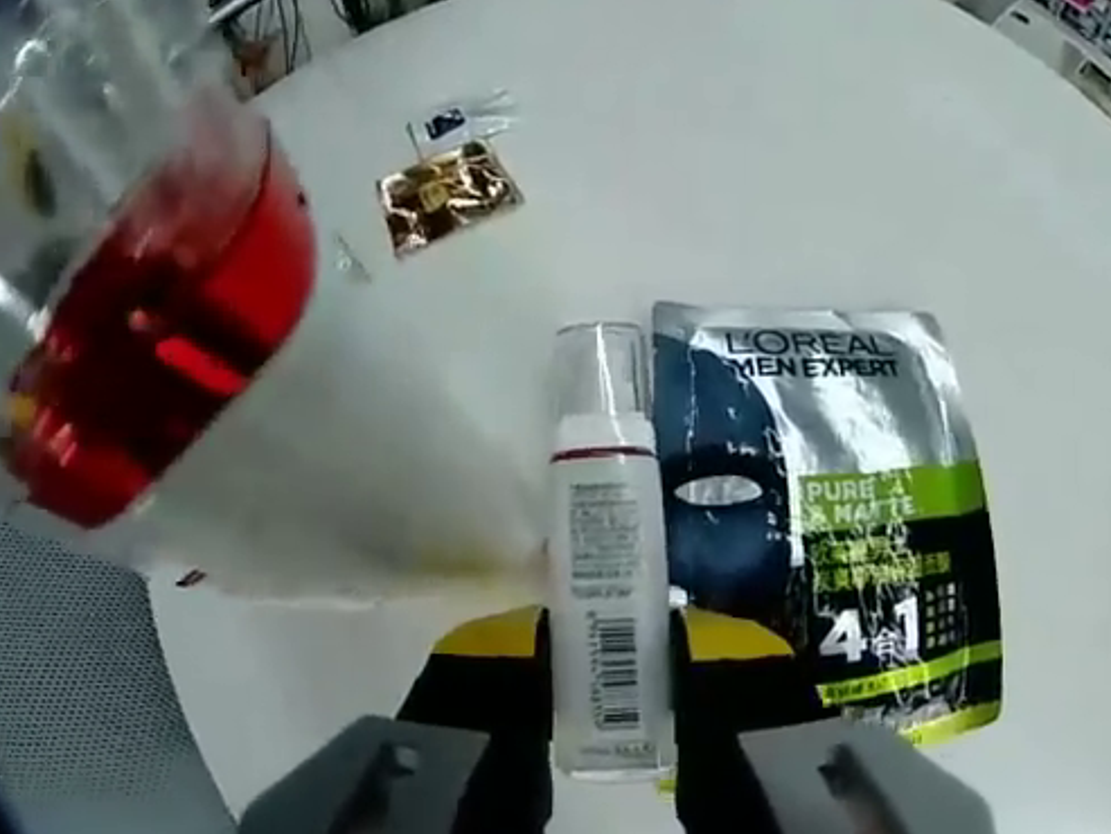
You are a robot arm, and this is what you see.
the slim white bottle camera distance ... 106 millimeters
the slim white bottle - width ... 26 millimeters
